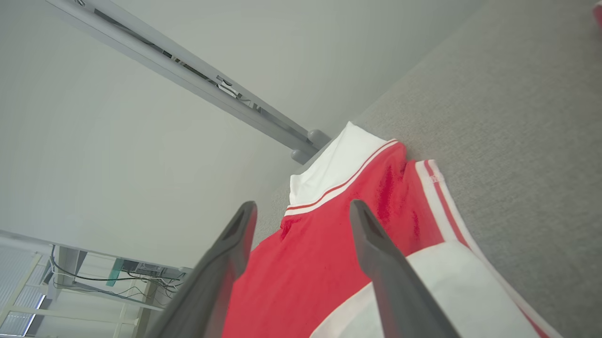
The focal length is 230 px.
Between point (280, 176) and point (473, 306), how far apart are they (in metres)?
0.638

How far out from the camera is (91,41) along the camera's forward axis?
1.344 feet

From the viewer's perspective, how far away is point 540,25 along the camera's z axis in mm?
177

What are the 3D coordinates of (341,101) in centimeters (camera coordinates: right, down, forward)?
(10.1, -16.4, 56.7)

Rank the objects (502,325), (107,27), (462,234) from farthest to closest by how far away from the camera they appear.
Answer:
(107,27) → (462,234) → (502,325)

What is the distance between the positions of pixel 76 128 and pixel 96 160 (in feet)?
0.368

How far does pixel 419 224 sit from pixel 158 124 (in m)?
0.600

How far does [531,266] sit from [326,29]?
1.512 feet

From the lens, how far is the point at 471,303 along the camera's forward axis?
13.1 centimetres

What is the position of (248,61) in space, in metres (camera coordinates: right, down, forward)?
(-0.107, -0.221, 0.478)

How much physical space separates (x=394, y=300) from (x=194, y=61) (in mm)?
532

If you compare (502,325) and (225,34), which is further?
(225,34)

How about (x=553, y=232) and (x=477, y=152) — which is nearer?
(x=553, y=232)

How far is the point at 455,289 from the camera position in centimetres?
13.9

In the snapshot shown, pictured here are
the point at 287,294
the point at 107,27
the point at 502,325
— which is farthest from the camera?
the point at 107,27

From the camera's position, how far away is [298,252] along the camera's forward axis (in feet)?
0.909

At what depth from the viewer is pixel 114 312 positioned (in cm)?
163.7

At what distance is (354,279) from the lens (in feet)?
0.656

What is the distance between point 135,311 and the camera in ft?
5.560

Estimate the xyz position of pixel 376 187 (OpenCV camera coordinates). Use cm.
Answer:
(7.4, 1.9, 22.5)

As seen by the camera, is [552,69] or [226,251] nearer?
[226,251]

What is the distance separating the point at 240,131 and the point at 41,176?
2.000ft

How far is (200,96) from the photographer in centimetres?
50.5
